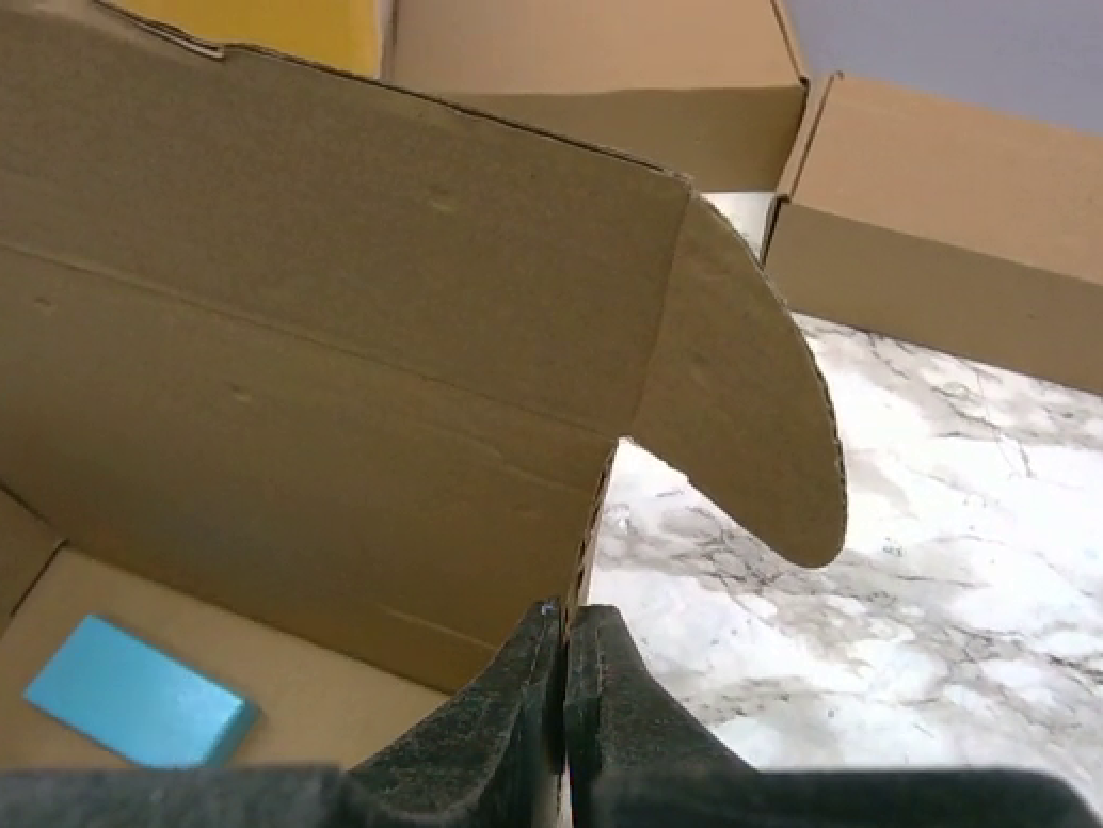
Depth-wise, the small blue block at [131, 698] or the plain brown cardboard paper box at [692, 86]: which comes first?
The small blue block is nearer the lens.
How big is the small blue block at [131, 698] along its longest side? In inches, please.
It comes to about 2.4 inches.
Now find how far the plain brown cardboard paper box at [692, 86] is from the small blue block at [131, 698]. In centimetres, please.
The distance is about 31.2 centimetres.
